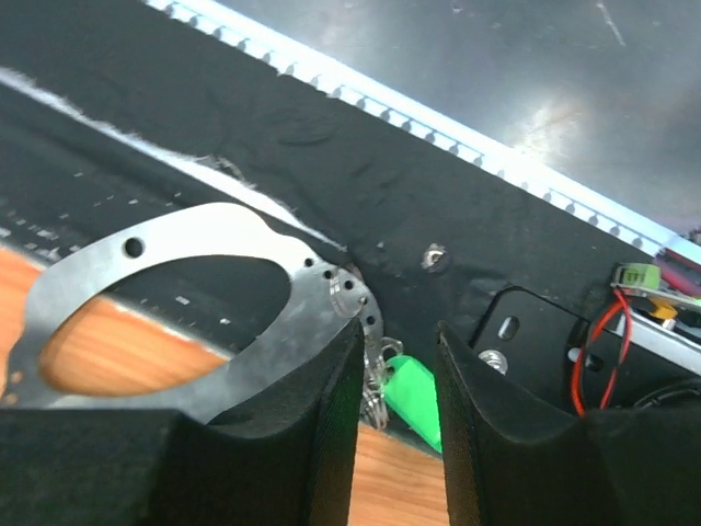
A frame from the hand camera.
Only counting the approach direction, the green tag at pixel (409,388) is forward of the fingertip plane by 0.8 centimetres.
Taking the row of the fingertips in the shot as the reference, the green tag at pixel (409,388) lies below it.
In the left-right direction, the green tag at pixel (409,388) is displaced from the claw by 0.5 centimetres right.
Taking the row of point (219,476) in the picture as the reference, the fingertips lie above it.
